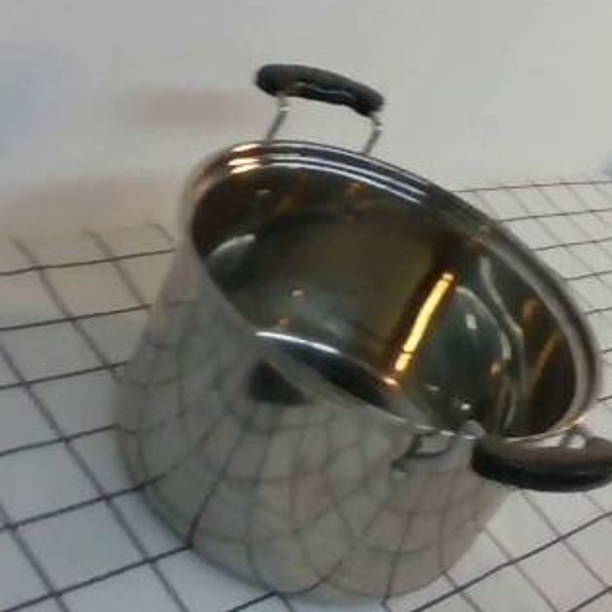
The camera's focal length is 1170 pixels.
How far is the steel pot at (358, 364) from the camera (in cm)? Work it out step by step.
True span ~ 23.4 cm
Edges: (177, 528), (492, 222)
Span in the image = sqrt((492 - 177)**2 + (528 - 222)**2) = 439 px
Depth = focal length * true span / span in the image = 1170 * 23.4 / 439 = 62.4 cm
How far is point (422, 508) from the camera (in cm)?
51.5
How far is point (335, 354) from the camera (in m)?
0.666
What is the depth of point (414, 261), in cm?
65.9
